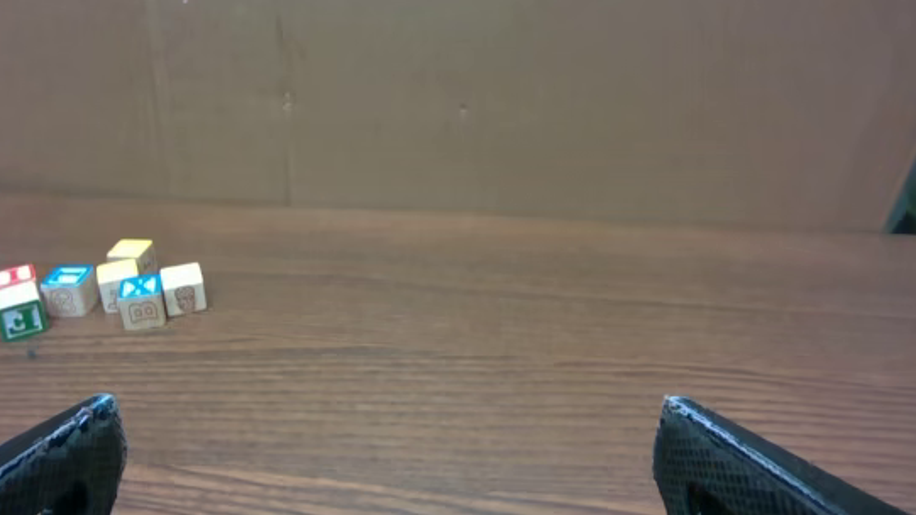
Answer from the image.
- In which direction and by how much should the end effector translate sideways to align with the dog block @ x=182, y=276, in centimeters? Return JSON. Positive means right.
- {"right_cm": -17}
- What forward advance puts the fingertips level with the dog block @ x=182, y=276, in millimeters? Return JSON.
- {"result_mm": 311}
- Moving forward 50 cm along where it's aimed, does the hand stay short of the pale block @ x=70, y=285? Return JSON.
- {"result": false}
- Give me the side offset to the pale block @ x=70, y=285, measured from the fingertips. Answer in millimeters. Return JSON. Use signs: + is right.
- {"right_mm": -249}
